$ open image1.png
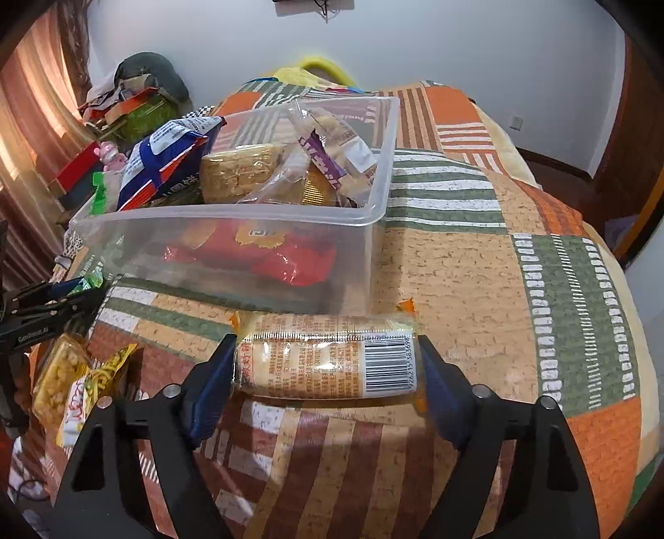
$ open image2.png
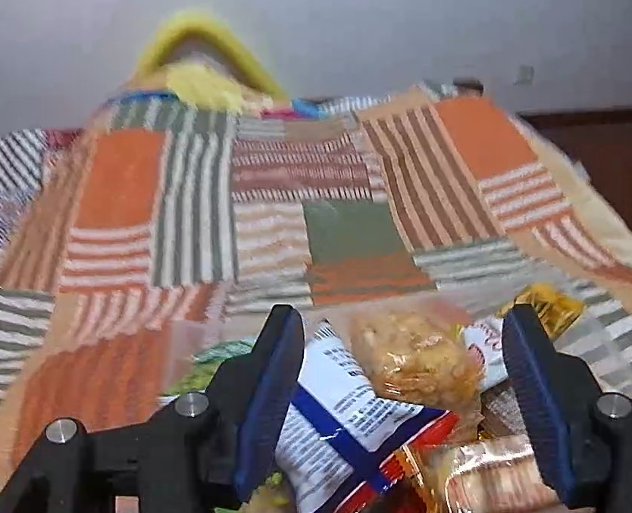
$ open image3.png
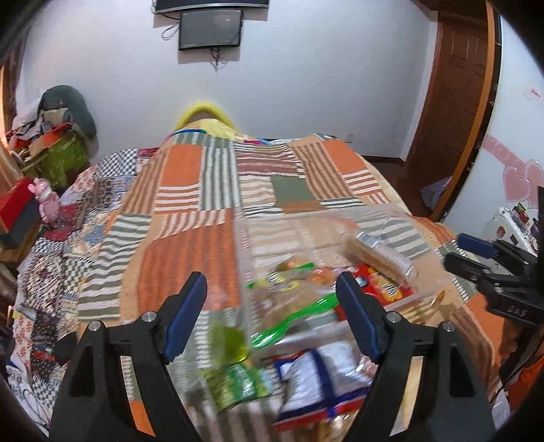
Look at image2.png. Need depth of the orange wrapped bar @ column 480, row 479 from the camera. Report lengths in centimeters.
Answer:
16.7 cm
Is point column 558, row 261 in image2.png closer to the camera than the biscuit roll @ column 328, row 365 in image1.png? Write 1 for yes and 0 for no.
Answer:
0
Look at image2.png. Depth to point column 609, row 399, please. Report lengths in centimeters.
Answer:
7.1 cm
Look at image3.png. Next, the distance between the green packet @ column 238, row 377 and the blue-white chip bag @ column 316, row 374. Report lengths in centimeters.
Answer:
8.6 cm
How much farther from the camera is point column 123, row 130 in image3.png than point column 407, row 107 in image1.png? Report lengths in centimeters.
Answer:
68.7 cm
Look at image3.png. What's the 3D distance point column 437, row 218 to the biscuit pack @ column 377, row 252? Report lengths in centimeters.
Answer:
135.1 cm
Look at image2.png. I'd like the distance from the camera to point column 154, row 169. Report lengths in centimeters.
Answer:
61.5 cm
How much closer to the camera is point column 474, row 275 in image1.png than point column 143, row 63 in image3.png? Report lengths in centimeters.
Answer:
75.1 cm
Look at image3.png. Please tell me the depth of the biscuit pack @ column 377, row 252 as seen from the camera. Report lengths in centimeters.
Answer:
25.4 cm
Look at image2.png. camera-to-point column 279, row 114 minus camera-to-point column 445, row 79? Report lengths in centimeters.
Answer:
-82.9 cm
